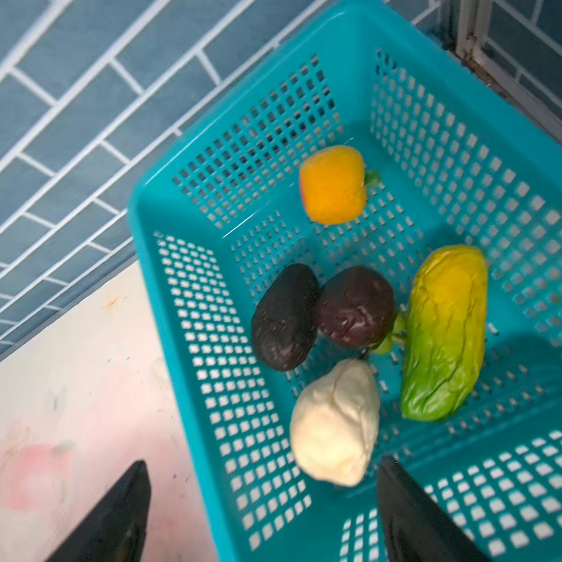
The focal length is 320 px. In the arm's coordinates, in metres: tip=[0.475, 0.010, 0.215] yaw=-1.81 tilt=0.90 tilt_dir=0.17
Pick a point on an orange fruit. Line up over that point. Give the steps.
Orange fruit: pixel (333, 185)
Where the gripper would land: (348, 437)
Gap right in the image ~ 0.007 m, ignoring height (the point only appears left of the landing spot because of the viewpoint)
Gap up in the image ~ 0.184 m
Image right, in the arm's axes = (cos(yaw), sin(yaw)) = (cos(-1.81), sin(-1.81)) = (-0.237, -0.972)
Image up, in the arm's axes = (-sin(yaw), cos(yaw)) = (0.972, -0.237)
Move = gap right * image right + gap up * image up = 0.007 * (-0.237, -0.972) + 0.184 * (0.972, -0.237) = (0.177, -0.050) m
Target = tip + move = (0.475, 0.010) + (0.177, -0.050) = (0.652, -0.040) m
Length of the move = sqrt(0.177**2 + (-0.050)**2) = 0.184 m
Already lined up (within 0.02 m)? 0.184 >= 0.02, so no
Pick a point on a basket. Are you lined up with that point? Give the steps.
Basket: pixel (142, 219)
Where the gripper would land: (348, 437)
Gap right in the image ~ -0.166 m
Gap up in the image ~ 0.177 m
Image right, in the arm's axes = (cos(yaw), sin(yaw)) = (cos(-1.81), sin(-1.81)) = (-0.237, -0.972)
Image up, in the arm's axes = (-sin(yaw), cos(yaw)) = (0.972, -0.237)
Move = gap right * image right + gap up * image up = -0.166 * (-0.237, -0.972) + 0.177 * (0.972, -0.237) = (0.211, 0.119) m
Target = tip + move = (0.475, 0.010) + (0.211, 0.119) = (0.686, 0.129) m
Length of the move = sqrt(0.211**2 + 0.119**2) = 0.242 m
Lined up (within 0.02 m)? 0.242 >= 0.02, so no
